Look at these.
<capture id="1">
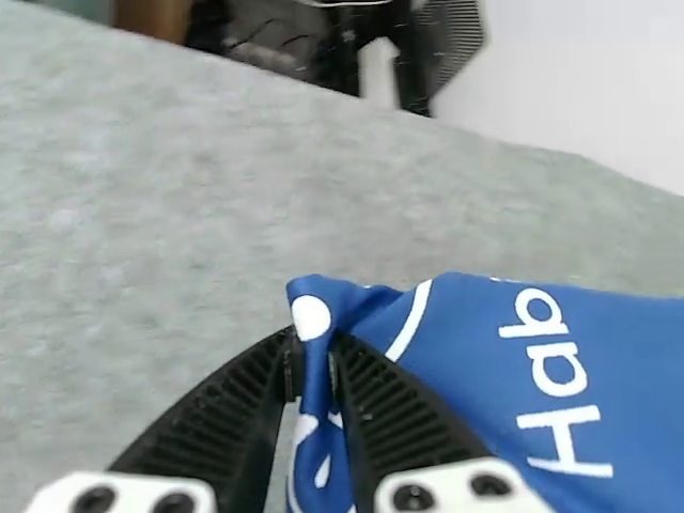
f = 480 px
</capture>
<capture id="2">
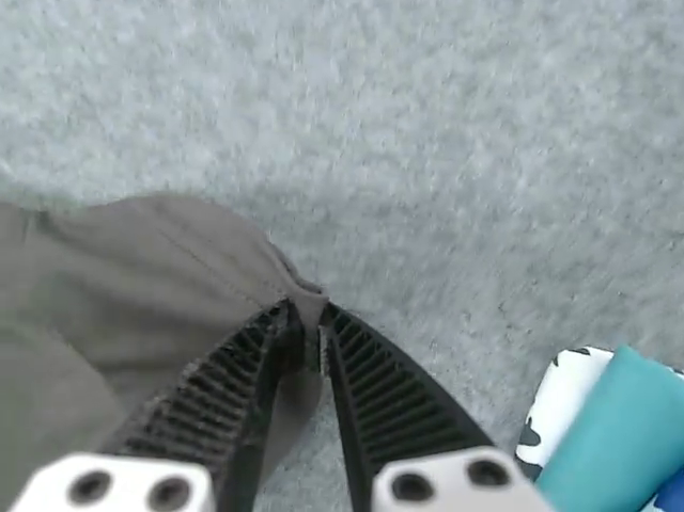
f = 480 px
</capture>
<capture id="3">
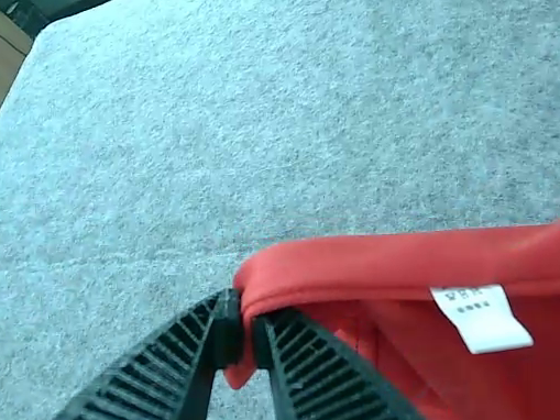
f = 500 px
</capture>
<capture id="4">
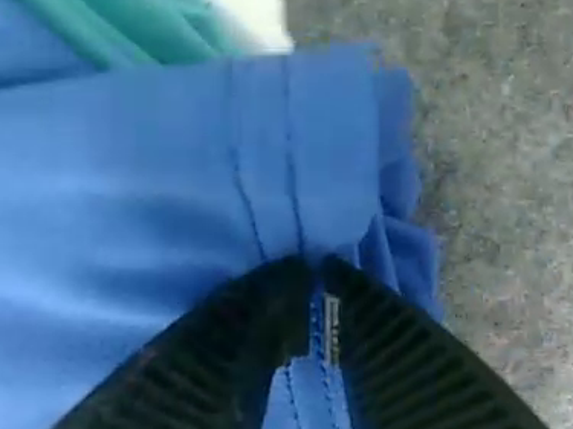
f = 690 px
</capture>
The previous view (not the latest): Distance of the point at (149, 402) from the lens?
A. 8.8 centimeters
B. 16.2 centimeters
A. 8.8 centimeters
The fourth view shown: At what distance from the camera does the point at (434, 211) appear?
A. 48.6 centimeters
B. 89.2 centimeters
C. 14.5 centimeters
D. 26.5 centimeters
C. 14.5 centimeters
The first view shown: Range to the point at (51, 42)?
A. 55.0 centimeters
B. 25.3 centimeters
B. 25.3 centimeters
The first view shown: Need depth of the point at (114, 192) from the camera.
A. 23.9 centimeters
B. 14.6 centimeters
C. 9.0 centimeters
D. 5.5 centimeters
A. 23.9 centimeters
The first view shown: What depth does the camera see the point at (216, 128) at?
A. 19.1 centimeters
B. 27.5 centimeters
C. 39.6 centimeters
B. 27.5 centimeters
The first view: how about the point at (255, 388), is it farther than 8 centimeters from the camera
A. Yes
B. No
A. Yes
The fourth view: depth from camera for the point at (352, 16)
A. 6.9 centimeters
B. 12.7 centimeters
B. 12.7 centimeters
